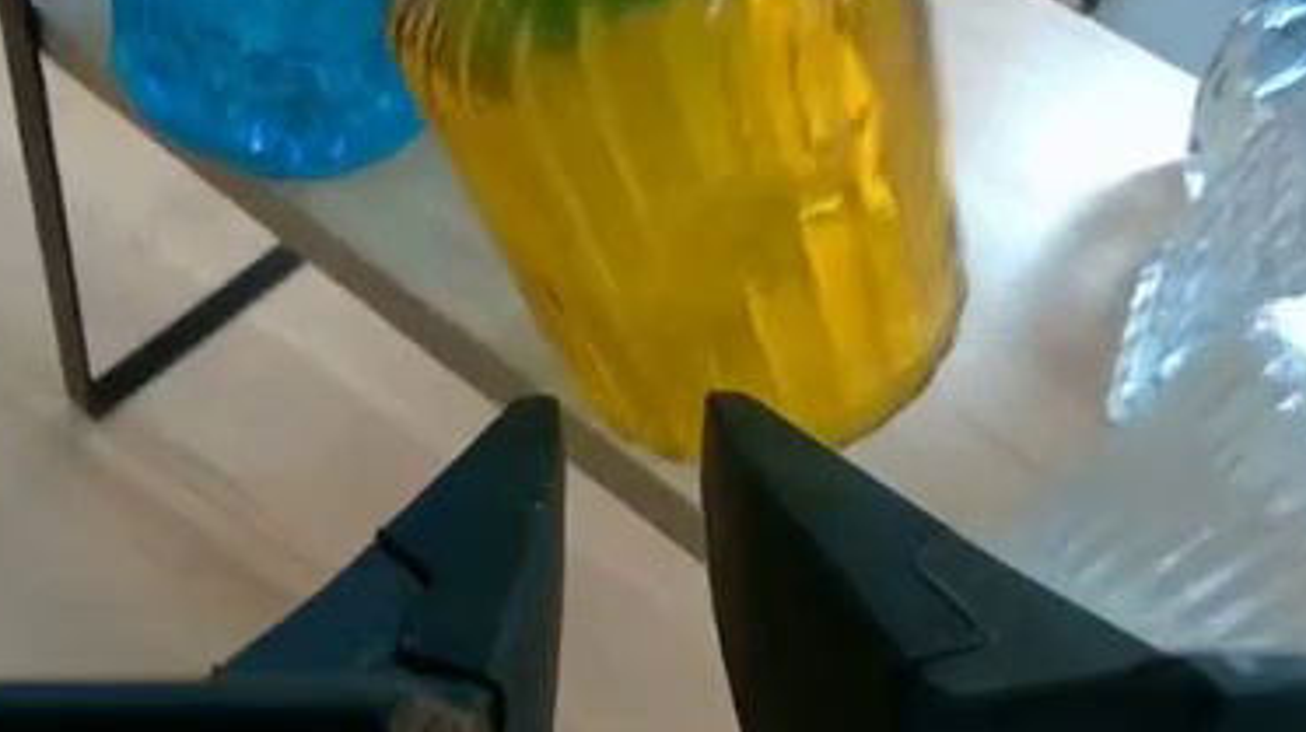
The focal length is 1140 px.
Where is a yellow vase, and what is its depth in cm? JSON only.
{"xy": [667, 50], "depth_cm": 11.1}
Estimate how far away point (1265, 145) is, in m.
0.196
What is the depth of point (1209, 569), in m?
0.138
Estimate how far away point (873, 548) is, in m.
0.073
